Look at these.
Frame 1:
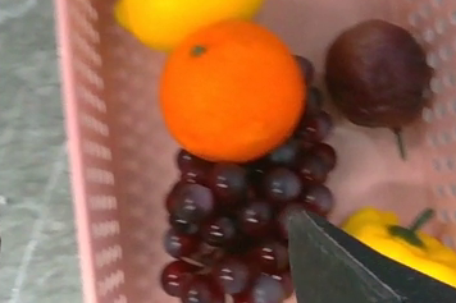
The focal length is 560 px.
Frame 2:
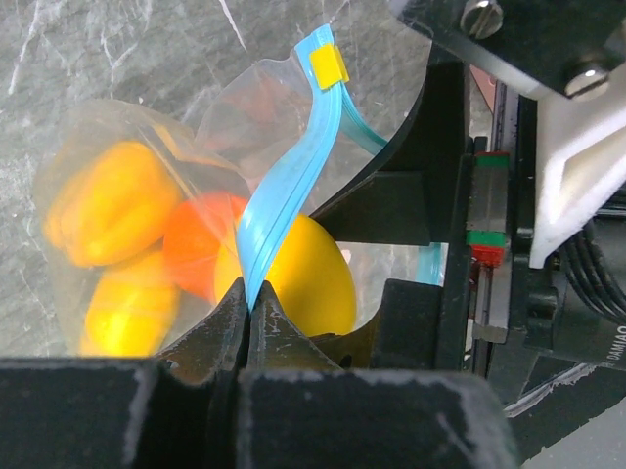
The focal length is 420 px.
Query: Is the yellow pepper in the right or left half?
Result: left
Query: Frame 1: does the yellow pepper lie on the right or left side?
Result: right
